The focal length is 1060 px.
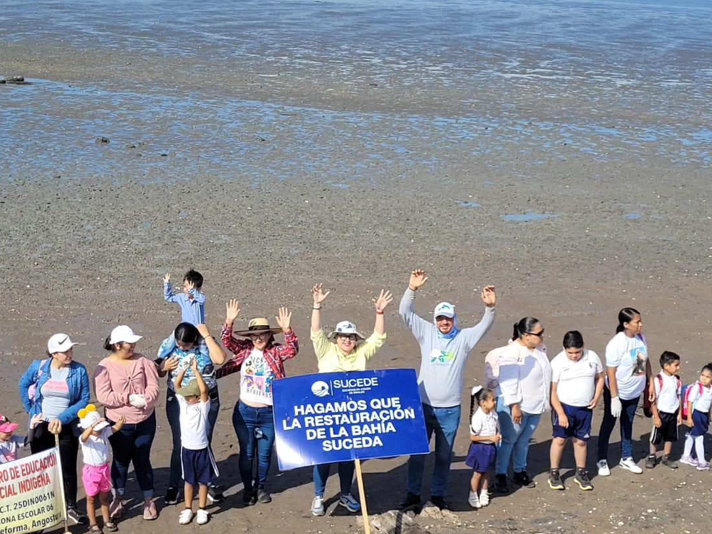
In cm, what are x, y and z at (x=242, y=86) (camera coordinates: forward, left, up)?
(3308, 354, 565)

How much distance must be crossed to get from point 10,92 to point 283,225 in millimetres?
16480

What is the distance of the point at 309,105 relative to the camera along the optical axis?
98.3 ft

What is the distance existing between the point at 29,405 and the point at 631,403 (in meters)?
5.10

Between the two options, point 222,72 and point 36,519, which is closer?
point 36,519

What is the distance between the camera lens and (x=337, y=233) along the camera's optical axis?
16.9m

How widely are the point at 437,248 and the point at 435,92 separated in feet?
56.0

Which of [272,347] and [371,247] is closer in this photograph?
[272,347]

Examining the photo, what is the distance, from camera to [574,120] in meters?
28.5

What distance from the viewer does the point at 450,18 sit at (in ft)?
197

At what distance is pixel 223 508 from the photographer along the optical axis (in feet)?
28.7

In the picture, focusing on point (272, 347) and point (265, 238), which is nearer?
point (272, 347)

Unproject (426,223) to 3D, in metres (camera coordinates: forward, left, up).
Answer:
(17.66, -1.18, 0.72)

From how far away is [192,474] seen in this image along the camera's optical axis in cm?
846

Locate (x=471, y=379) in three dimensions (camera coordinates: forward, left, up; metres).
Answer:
(11.77, -1.28, -1.24)

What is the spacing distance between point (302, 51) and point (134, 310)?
102ft

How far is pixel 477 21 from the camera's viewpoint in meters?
59.1

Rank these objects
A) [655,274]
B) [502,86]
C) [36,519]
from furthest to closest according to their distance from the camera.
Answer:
[502,86] → [655,274] → [36,519]

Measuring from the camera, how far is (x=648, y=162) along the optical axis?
2330 centimetres

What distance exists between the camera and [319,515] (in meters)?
8.64

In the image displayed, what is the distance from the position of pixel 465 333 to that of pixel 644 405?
1.98 m

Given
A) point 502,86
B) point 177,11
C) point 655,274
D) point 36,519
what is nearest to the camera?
point 36,519

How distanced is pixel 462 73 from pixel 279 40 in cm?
1232
